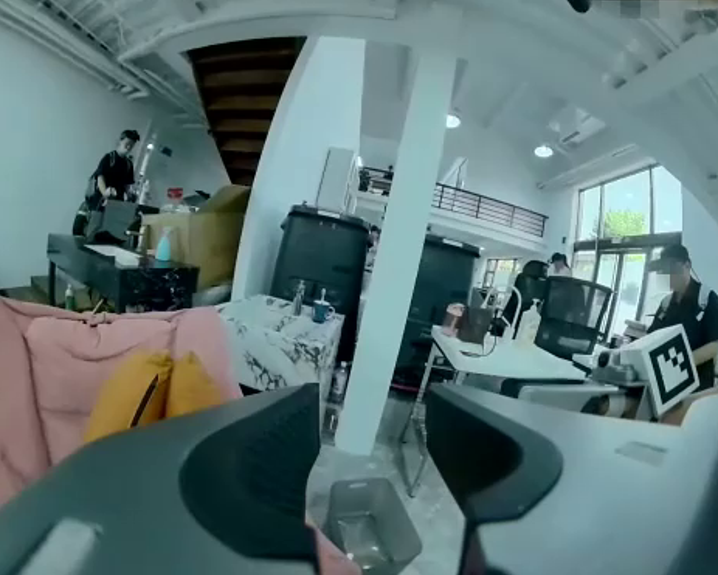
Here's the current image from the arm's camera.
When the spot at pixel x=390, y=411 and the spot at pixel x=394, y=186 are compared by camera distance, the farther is the spot at pixel x=390, y=411.
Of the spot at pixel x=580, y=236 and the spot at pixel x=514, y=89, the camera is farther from the spot at pixel x=580, y=236.
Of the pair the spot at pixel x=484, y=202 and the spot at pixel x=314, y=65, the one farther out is the spot at pixel x=484, y=202.
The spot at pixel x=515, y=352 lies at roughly 1.08m from the camera.
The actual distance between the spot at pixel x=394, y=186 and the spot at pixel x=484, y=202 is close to 6.46m.
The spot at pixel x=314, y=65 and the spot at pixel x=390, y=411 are 2.47m apart.
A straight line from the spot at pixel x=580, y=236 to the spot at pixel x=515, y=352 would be 6.84m long.
